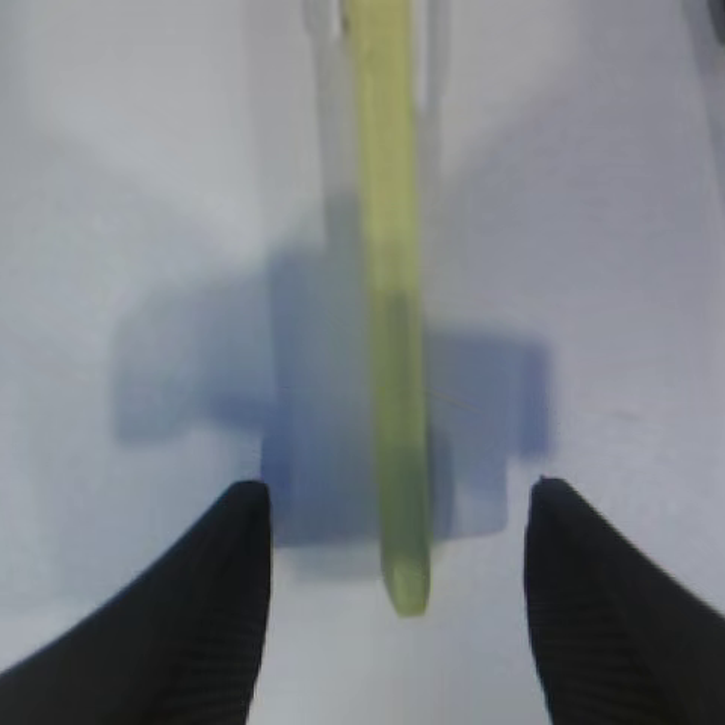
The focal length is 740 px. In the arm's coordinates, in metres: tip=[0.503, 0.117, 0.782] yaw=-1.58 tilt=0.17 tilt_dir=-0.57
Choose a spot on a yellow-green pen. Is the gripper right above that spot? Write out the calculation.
Yellow-green pen: at (379, 44)
Spot straight below the gripper: (399, 532)
Offset right in the image ≈ -0.004 m
Offset up in the image ≈ 0.075 m
Image right, in the arm's axes = (cos(yaw), sin(yaw)) = (cos(-1.58), sin(-1.58)) = (-0.009, -1.000)
Image up, in the arm's axes = (-sin(yaw), cos(yaw)) = (1.000, -0.009)
Move = offset right × image right + offset up × image up = -0.004 × (-0.009, -1.000) + 0.075 × (1.000, -0.009) = (0.075, 0.003) m
New position = tip + move = (0.503, 0.117) + (0.075, 0.003) = (0.578, 0.120) m
Distance to move = √(0.075² + 0.003²) = 0.075 m
Lined up (within 0.02 m)? 0.075 ≥ 0.02, so no
